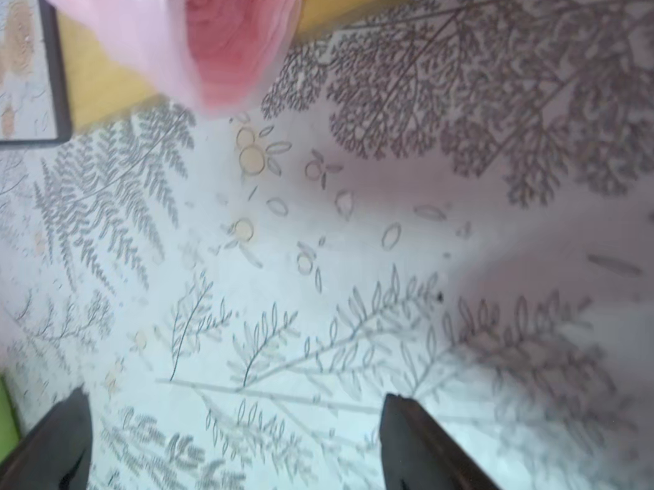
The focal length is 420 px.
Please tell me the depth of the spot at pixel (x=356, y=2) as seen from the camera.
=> That's 10.5 cm.
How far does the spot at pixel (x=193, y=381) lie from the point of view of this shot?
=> It's roughly 17.9 cm from the lens.
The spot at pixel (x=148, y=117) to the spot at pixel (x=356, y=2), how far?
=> Straight line: 10.3 cm.
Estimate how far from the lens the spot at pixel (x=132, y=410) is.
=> Roughly 20.9 cm.
